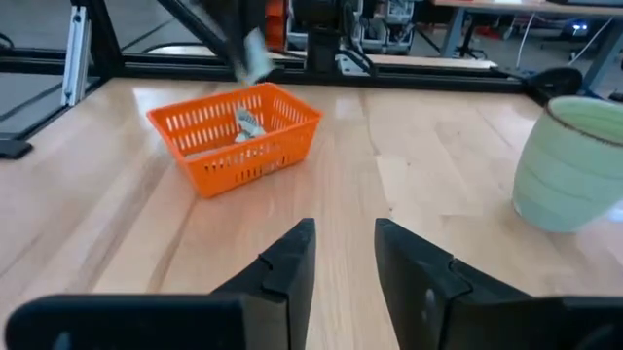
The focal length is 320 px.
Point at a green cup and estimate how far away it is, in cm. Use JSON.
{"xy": [568, 190], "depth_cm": 25.4}
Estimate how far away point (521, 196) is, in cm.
29.6
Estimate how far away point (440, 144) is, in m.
0.407
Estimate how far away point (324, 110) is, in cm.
46.9
